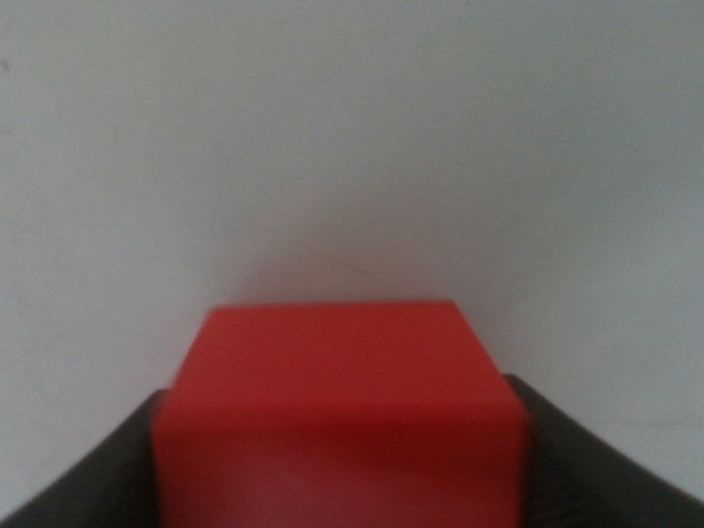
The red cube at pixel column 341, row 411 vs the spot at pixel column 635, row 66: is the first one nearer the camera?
Yep
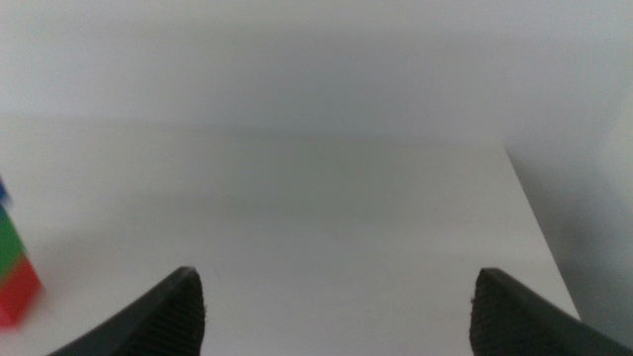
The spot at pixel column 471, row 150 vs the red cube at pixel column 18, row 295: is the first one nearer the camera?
Nope
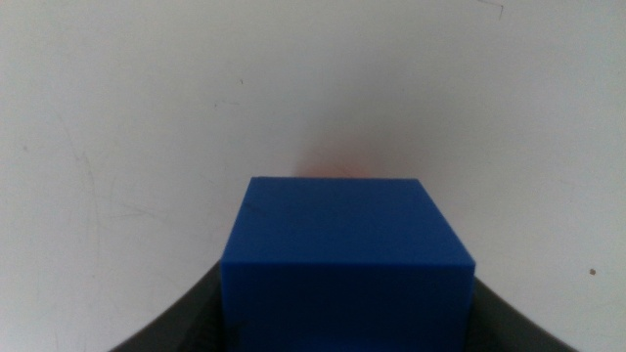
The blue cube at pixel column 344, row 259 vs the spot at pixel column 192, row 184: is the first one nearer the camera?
Yep
